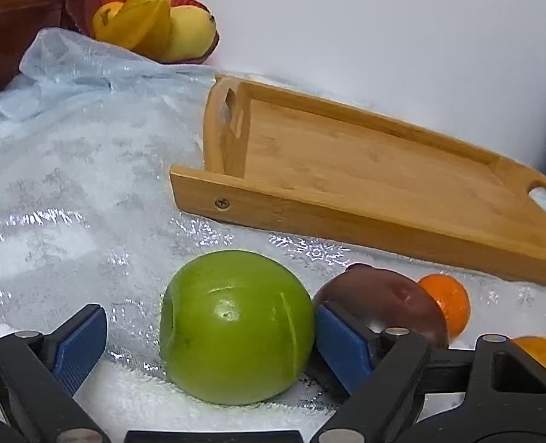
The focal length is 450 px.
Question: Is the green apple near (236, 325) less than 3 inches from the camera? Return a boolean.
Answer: false

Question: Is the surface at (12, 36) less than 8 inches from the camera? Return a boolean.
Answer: false

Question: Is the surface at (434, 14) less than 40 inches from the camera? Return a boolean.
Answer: true

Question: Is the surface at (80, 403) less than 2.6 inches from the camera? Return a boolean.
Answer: false

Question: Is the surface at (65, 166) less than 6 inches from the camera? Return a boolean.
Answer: false

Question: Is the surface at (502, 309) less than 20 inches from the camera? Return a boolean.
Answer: true

